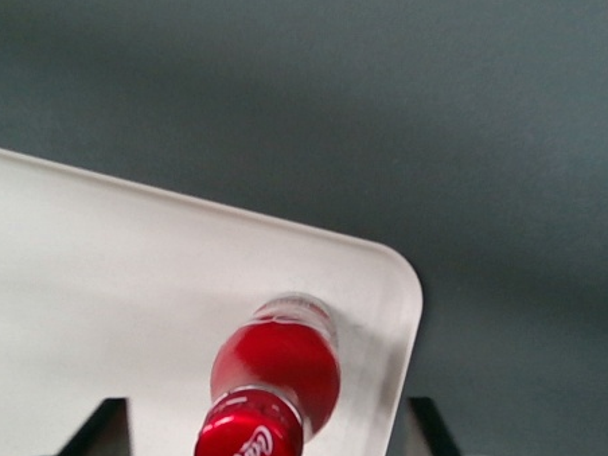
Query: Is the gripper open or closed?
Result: The gripper is open.
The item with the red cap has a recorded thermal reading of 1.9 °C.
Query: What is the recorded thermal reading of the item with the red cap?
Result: 1.9 °C
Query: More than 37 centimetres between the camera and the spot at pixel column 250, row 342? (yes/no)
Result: no
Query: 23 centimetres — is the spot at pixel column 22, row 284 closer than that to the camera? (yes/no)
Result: no
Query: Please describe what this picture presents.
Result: The picture presents a view from above of a red-capped bottle standing near the rounded corner of a white tray on a dark grey surface, with the dark tips of a gripper at the lower edge.
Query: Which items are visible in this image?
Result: The image shows a bottle with a red cap and red label, a white tray, a dark grey surface and two dark gripper fingers.
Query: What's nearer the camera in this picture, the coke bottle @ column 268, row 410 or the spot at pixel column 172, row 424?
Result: the coke bottle @ column 268, row 410
